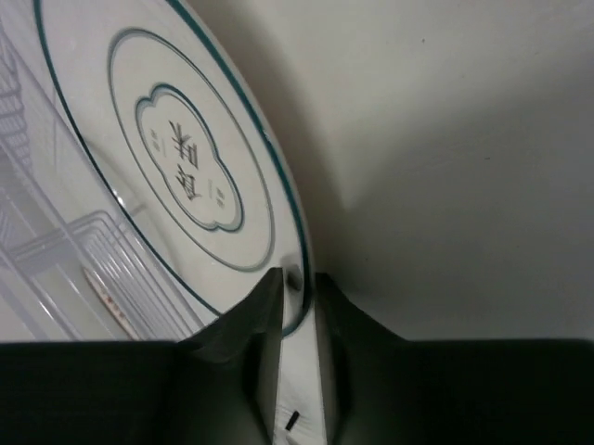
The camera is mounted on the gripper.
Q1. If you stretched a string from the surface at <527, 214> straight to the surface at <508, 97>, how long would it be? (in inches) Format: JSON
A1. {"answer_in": 1.0}

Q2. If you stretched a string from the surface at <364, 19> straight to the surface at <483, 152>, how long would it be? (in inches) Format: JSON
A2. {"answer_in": 1.6}

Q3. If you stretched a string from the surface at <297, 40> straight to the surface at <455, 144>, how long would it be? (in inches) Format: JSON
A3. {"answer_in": 1.9}

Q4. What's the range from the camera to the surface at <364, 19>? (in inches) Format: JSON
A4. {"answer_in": 3.2}

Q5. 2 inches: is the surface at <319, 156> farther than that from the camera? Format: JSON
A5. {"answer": true}

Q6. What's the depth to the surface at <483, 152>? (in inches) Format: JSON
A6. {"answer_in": 3.1}

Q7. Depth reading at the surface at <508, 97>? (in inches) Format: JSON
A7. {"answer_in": 2.7}

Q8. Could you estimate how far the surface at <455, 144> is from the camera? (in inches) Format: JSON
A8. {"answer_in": 3.2}

